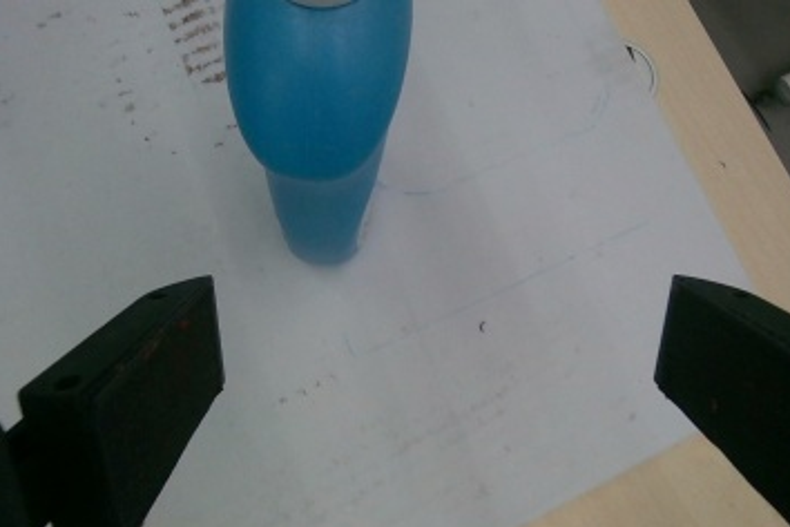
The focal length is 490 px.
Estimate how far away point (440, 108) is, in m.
0.312
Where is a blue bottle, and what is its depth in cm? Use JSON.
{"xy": [313, 50], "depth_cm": 12.3}
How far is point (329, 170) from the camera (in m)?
0.143
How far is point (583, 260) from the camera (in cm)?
30.5
